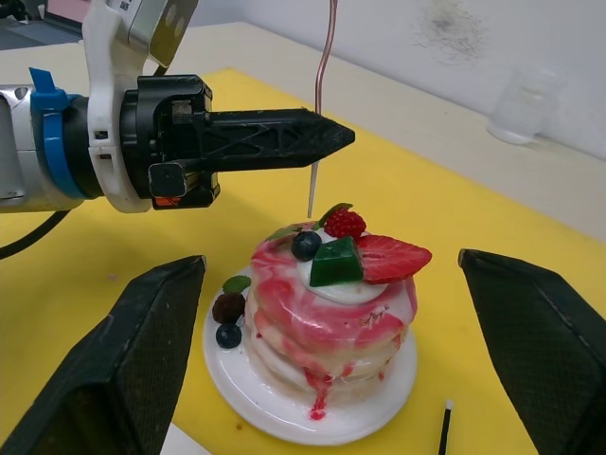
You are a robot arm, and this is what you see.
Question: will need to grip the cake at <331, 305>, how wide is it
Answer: Approximately 3.2in.

